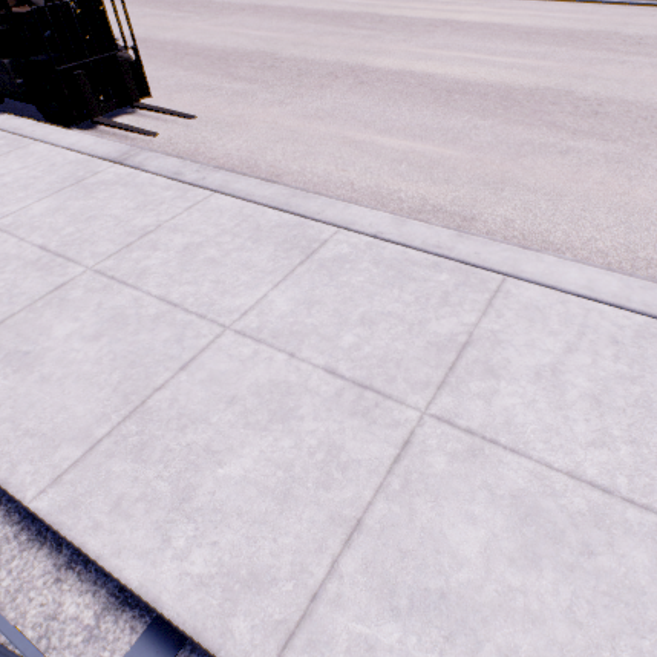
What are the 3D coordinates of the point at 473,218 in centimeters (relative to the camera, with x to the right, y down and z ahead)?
(126, -95, 412)

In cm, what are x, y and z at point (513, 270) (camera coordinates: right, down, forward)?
(120, -38, 308)

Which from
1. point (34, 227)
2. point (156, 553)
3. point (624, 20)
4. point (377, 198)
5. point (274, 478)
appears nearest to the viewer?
point (156, 553)

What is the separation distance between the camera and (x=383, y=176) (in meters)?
4.80

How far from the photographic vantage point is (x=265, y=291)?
123 inches

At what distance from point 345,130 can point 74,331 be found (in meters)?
4.02

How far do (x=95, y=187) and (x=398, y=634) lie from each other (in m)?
4.20

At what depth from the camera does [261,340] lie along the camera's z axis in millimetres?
2800

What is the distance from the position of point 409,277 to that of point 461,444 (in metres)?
1.27

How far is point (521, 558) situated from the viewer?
183 cm

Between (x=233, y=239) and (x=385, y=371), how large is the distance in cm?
169

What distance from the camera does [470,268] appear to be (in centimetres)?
316

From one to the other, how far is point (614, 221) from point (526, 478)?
290cm

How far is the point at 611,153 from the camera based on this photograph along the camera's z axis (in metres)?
4.89

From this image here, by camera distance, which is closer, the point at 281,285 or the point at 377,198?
the point at 281,285

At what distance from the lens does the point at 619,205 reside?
4128 mm

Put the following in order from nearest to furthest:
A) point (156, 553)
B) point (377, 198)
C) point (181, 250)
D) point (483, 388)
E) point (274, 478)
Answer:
point (156, 553)
point (274, 478)
point (483, 388)
point (181, 250)
point (377, 198)

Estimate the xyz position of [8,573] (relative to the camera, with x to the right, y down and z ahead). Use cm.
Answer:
(-130, 99, 211)

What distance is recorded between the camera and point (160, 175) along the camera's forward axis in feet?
14.7

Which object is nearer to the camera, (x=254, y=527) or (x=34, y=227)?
(x=254, y=527)

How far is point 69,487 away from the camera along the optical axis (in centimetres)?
221

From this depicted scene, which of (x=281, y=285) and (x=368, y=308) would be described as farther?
(x=281, y=285)

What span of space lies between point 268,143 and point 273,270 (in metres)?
2.89
